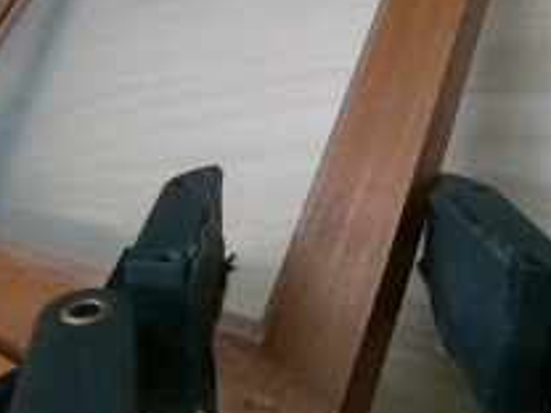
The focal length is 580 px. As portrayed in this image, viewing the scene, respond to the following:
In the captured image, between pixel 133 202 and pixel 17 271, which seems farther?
pixel 133 202

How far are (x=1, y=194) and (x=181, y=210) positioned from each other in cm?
20.7

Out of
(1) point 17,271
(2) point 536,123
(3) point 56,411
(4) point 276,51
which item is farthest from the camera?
(4) point 276,51

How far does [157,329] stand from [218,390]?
0.048 feet

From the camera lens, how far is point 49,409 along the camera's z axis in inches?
2.14

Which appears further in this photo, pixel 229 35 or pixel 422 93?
pixel 229 35

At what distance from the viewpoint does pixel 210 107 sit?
19.4cm

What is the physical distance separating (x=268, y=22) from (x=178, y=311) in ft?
0.453

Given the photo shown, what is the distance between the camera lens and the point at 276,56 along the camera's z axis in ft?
0.597

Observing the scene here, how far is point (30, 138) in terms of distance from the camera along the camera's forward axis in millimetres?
265

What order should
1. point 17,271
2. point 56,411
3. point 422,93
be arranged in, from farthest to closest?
point 17,271, point 422,93, point 56,411

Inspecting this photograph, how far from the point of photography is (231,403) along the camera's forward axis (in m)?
0.081

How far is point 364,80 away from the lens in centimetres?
9.4

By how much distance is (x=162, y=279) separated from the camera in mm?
73

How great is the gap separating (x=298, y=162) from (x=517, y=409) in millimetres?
99

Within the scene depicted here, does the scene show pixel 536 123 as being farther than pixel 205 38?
No

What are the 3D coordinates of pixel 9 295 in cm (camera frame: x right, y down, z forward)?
(-6.6, 2.2, 14.3)

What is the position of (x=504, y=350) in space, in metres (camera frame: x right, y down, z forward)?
(0.028, 0.017, 0.071)

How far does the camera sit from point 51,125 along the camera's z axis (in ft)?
0.842

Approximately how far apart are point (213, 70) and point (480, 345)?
14.8 centimetres

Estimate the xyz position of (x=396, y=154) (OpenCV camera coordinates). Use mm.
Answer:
(18, -8, 85)

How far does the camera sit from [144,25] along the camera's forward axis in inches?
9.38

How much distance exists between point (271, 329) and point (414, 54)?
4.9 cm
